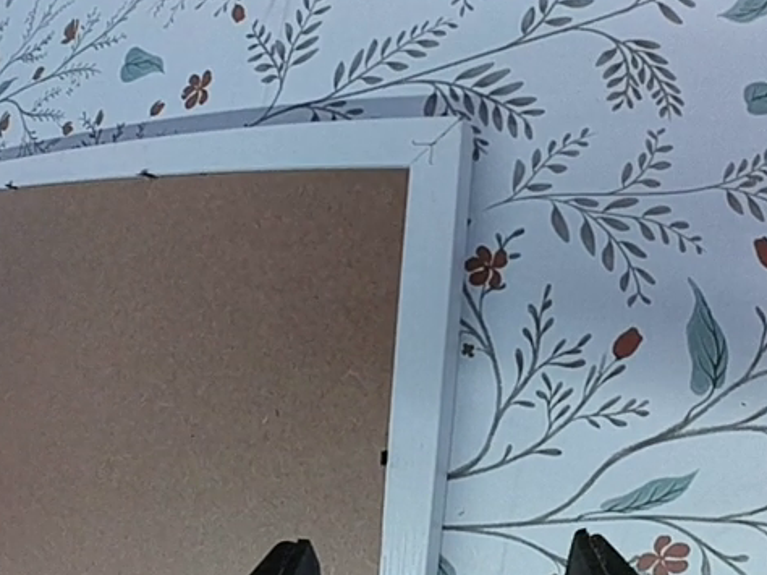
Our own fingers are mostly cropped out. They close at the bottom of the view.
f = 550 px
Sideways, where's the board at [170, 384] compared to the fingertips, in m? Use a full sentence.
The lateral move that lines the hand up with the board at [170, 384] is 0.098 m left.

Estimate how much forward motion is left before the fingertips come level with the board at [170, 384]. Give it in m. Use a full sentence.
Looking down the gripper's axis, the fingertips are behind the board at [170, 384] by 0.092 m.

